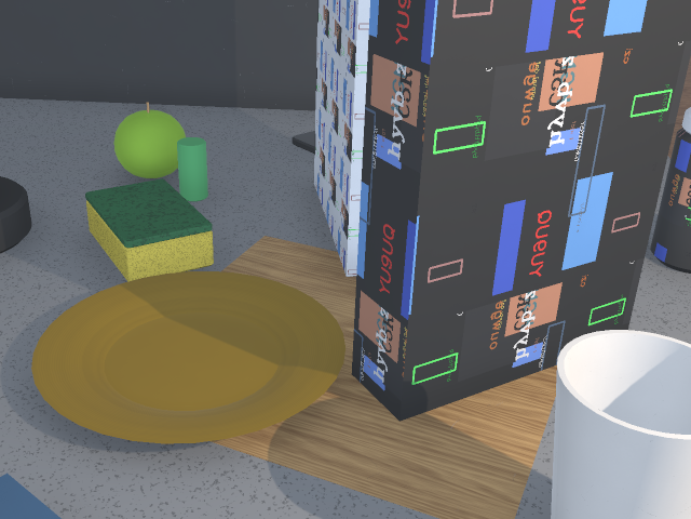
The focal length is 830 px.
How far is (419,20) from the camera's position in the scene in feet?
1.326

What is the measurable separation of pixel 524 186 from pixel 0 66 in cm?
82.0

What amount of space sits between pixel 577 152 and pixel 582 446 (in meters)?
0.192

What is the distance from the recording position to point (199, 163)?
775mm

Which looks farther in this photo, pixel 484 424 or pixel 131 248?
pixel 131 248

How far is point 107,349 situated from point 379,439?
0.645 ft

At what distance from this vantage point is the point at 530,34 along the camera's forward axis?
430 millimetres

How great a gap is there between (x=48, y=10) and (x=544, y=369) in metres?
0.781

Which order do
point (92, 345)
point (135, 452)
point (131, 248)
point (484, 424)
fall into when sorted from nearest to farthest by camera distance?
1. point (135, 452)
2. point (484, 424)
3. point (92, 345)
4. point (131, 248)

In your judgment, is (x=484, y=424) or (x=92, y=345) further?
(x=92, y=345)

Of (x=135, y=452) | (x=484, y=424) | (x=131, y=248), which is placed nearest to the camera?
(x=135, y=452)

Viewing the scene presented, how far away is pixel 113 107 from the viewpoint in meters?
1.049

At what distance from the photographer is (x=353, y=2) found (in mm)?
586

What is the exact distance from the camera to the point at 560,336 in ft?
1.817

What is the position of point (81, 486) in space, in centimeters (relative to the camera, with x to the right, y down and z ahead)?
(-14.3, 12.3, 44.3)

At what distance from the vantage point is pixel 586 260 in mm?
534

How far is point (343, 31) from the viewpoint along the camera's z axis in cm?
63.0

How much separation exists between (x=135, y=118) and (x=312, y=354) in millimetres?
379

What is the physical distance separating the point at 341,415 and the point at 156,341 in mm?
146

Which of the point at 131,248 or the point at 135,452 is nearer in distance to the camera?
the point at 135,452

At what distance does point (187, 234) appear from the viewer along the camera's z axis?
25.55 inches

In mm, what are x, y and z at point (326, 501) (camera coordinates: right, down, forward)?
(-10, 129, 442)

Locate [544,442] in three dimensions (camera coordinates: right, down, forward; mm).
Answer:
(118, 108, 493)
